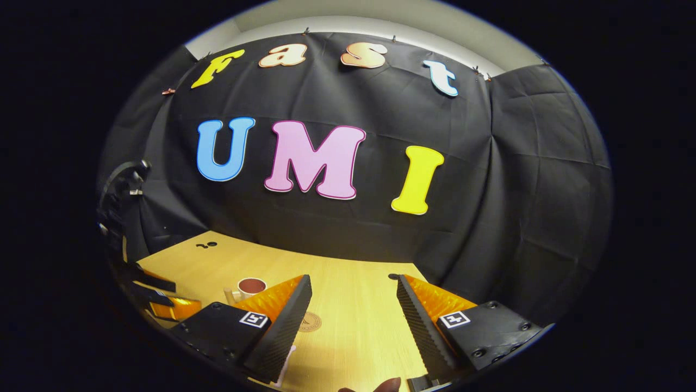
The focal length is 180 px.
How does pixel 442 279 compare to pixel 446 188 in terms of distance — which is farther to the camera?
pixel 442 279

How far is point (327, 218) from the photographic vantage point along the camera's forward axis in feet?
2.250

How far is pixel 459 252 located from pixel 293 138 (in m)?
0.977

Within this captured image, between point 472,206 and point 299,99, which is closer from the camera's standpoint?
point 299,99

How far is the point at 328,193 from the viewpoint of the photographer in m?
0.661

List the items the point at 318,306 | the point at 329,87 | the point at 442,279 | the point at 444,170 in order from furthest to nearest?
the point at 442,279, the point at 444,170, the point at 329,87, the point at 318,306

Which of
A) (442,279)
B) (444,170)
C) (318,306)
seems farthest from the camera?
(442,279)

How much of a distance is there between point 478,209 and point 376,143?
616 mm

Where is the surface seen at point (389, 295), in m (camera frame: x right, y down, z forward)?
(0.134, 0.357, 0.486)

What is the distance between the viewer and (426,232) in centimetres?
71.2

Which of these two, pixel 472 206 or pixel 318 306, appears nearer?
pixel 318 306

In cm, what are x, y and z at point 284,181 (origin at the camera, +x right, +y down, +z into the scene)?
(-25.1, -8.7, 64.1)

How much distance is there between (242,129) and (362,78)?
56.9 cm

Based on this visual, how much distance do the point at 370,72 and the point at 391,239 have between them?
852 millimetres

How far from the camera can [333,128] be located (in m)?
0.612

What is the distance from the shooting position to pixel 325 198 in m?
0.667

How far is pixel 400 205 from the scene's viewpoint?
68.0 centimetres

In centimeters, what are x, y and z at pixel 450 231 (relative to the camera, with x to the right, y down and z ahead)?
(48.0, 16.3, 71.6)

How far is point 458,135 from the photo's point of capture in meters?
0.639

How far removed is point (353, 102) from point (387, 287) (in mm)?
807

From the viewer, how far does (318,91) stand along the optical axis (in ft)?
1.890

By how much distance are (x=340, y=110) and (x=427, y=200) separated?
0.548m

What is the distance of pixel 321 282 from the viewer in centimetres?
53.8
